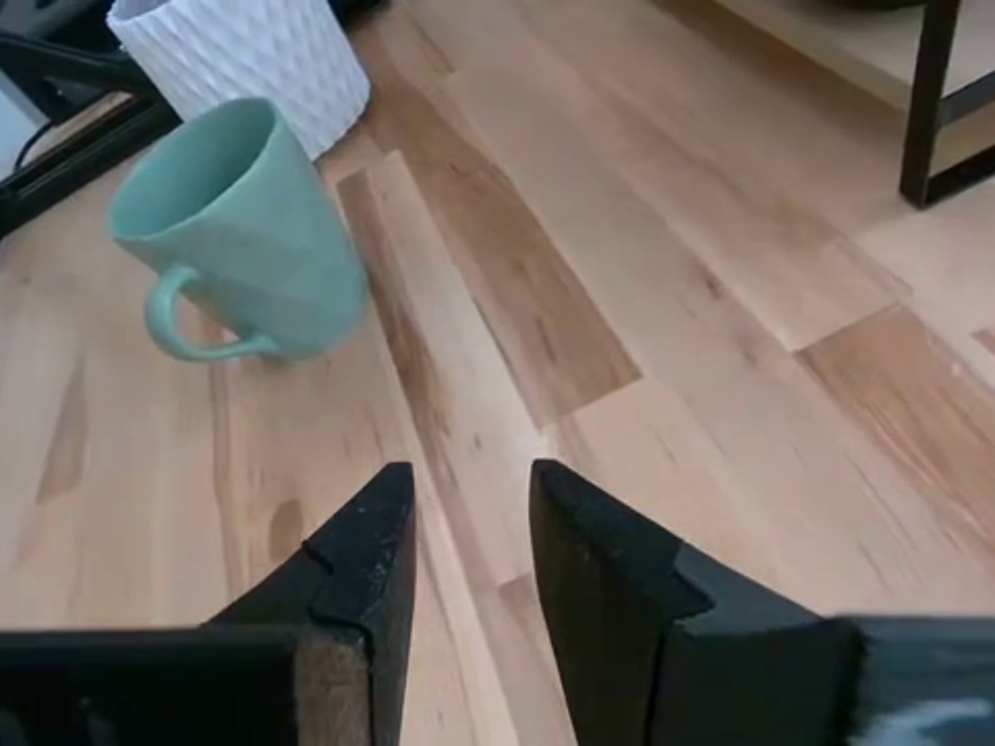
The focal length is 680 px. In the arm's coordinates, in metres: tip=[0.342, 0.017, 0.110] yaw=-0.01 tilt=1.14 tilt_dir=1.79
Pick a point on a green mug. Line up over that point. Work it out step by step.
Green mug: at (222, 210)
Spot straight below the gripper: (634, 695)
Gap right in the image: about -0.102 m
Gap up in the image: about 0.162 m
Image right, in the arm's axes = (cos(yaw), sin(yaw)) = (cos(-0.01), sin(-0.01)) = (1.000, -0.010)
Image up, in the arm's axes = (-sin(yaw), cos(yaw)) = (0.010, 1.000)
Move = gap right * image right + gap up * image up = -0.102 * (1.000, -0.010) + 0.162 * (0.010, 1.000) = (-0.100, 0.163) m
Goal = tip + move = (0.342, 0.017) + (-0.100, 0.163) = (0.242, 0.180) m
Length of the move = sqrt((-0.100)^2 + 0.163^2) = 0.191 m
Lined up before moving (within 0.02 m)? 0.191 >= 0.02, so no
